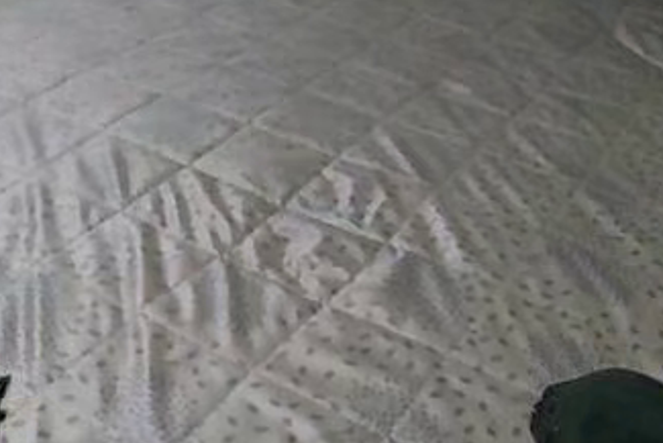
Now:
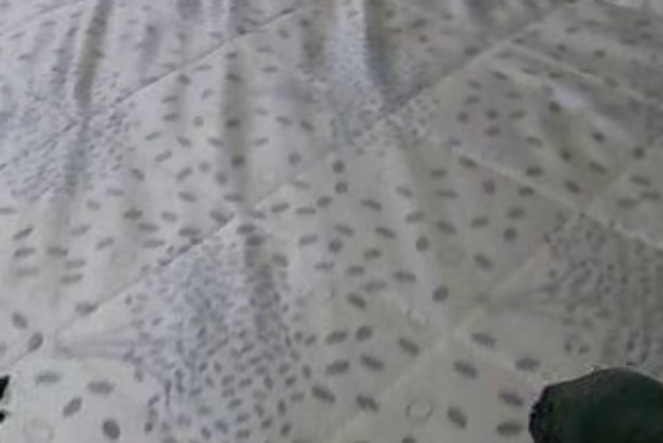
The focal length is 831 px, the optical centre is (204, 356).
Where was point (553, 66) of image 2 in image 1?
[293, 393]
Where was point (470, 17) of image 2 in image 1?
[232, 344]
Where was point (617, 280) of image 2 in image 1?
out of view
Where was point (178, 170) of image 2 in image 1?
out of view
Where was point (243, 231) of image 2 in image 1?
out of view
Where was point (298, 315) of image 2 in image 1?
out of view
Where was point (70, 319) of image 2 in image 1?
out of view
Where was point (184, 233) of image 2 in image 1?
out of view
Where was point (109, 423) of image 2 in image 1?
out of view
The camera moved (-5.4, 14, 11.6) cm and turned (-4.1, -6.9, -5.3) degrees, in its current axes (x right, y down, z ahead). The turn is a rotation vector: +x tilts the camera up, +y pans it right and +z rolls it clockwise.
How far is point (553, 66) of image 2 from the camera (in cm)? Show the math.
Match in image 1: (293, 393)
Lens distortion: small
Corrected for the turn = (293, 393) rotated by (4.1, 6.9, 5.3) degrees = (395, 347)
Disparity in y = 347 - 66 = 281 px
Pixels from centre = 347 - 356 = -9 px
Depth = (focal length * move down - pixels from centre * move ahead) / disparity = (831 * 14 - (-9) * 11.6) / 281 = (11634 - (-104.4)) / 281 = 11738.4 / 281 = 41.8 cm
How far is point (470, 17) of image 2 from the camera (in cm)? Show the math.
Match in image 1: (232, 344)
Lens distortion: small
Corrected for the turn = (232, 344) rotated by (4.1, 6.9, 5.3) degrees = (337, 291)
Disparity in y = 291 - 17 = 274 px
Pixels from centre = 291 - 356 = -65 px
Depth = (focal length * move down - pixels from centre * move ahead) / disparity = (831 * 14 - (-65) * 11.6) / 274 = (11634 - (-754)) / 274 = 12388 / 274 = 45.2 cm
